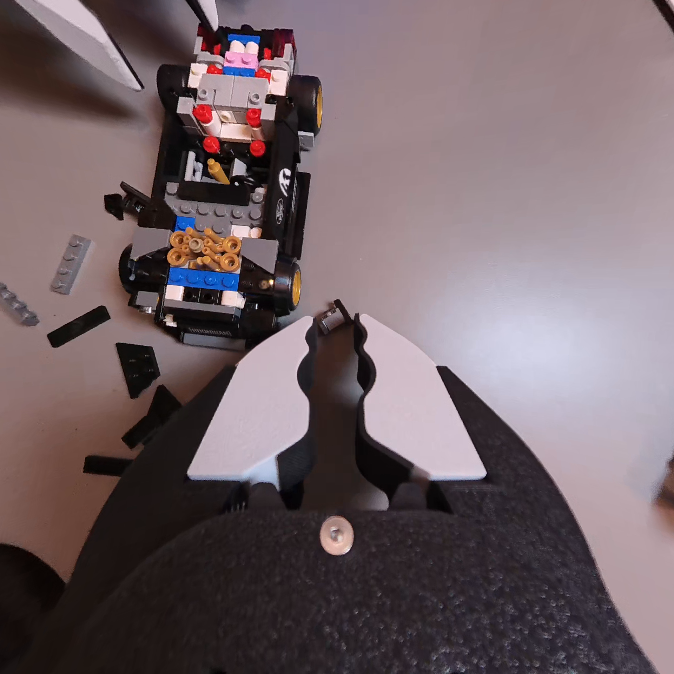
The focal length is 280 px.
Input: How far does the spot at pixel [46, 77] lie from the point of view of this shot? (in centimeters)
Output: 16.5 cm.
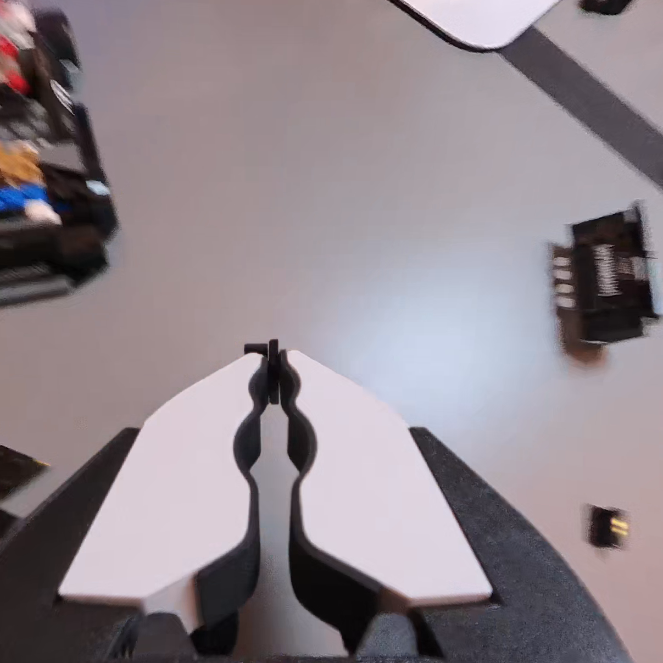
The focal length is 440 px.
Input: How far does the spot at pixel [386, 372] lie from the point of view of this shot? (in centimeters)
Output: 19.7 cm.
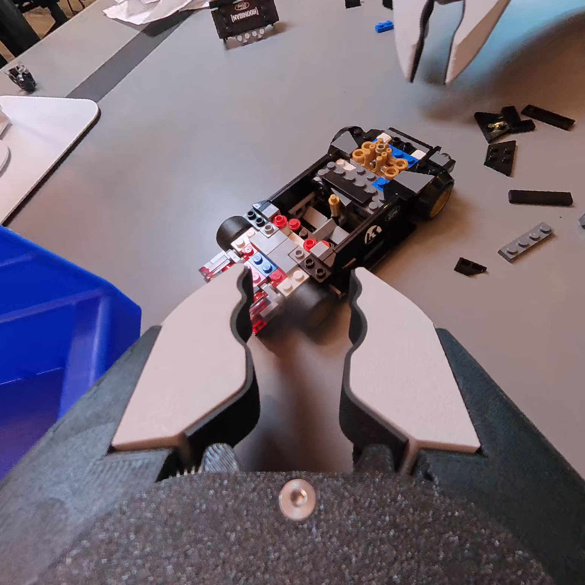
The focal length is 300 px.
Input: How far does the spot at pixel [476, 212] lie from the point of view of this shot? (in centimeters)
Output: 17.9 cm.
